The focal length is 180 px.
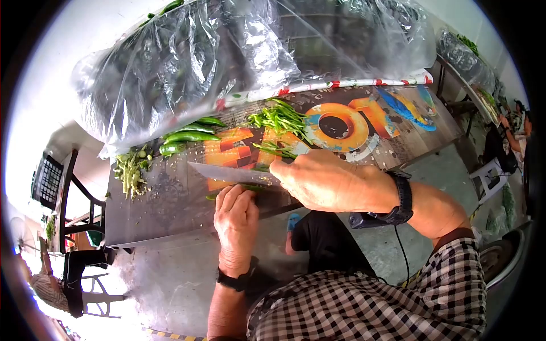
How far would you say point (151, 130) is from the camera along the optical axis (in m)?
0.311

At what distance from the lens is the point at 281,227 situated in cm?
100.4

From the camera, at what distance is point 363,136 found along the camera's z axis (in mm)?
337

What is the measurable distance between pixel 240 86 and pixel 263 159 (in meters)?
0.195

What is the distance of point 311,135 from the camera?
351mm

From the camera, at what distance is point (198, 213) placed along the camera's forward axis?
310 mm

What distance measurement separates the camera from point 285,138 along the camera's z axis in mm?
354

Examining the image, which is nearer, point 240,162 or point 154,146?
point 240,162

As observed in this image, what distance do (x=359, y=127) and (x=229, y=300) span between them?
1.423 feet

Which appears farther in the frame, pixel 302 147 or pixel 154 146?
pixel 154 146

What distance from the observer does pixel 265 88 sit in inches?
14.65

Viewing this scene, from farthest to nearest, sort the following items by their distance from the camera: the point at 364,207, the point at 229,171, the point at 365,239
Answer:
1. the point at 365,239
2. the point at 229,171
3. the point at 364,207

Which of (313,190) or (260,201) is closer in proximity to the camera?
(313,190)

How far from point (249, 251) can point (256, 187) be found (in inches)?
4.31

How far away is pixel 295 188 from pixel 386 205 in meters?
0.105

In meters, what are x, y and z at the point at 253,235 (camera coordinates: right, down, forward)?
(-0.030, 0.097, 0.273)

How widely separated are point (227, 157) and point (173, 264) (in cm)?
107.9

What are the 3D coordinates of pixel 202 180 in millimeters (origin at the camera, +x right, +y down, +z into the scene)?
(-142, 9, 338)

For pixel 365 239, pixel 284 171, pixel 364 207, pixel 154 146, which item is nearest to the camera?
pixel 364 207

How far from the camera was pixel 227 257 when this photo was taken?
0.258 metres

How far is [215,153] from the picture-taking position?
1.179 ft

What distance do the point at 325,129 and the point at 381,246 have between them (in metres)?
0.941

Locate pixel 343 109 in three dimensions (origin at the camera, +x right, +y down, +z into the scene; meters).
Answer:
(0.168, -0.157, 0.370)
